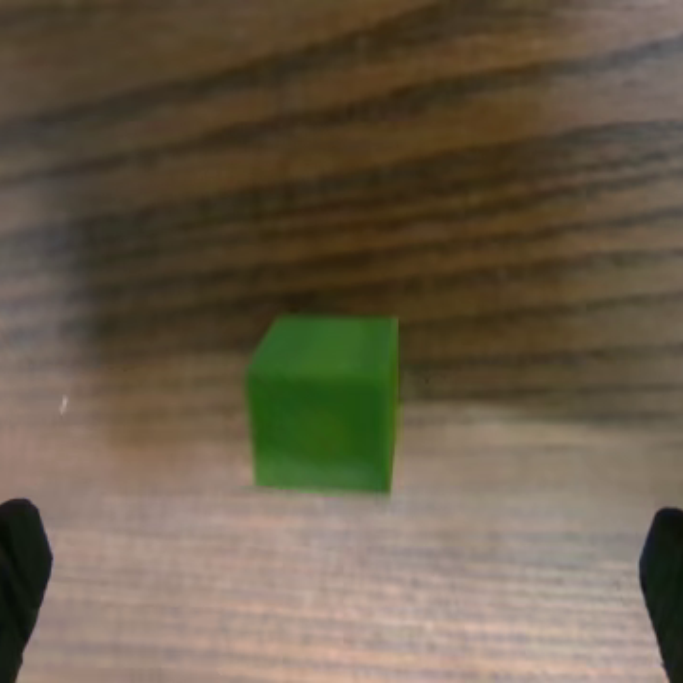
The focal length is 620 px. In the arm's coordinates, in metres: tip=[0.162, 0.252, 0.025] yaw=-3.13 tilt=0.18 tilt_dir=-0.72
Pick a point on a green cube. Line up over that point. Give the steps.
Green cube: at (325, 363)
Going straight down, the gripper lands at: (354, 484)
Error right in the picture ≈ -0.006 m
Error up in the picture ≈ 0.021 m
Picture right, in the arm's axes = (cos(yaw), sin(yaw)) = (cos(-3.13), sin(-3.13)) = (-1.000, -0.012)
Picture up, in the arm's axes = (-sin(yaw), cos(yaw)) = (0.012, -1.000)
Move = error right · picture right + error up · picture up = -0.006 · (-1.000, -0.012) + 0.021 · (0.012, -1.000) = (0.006, -0.021) m
New position = tip + move = (0.162, 0.252) + (0.006, -0.021) = (0.168, 0.231) m
Length of the move = √(0.006² + (-0.021)²) = 0.022 m
Already lined up (within 0.02 m)? 0.022 ≥ 0.02, so no
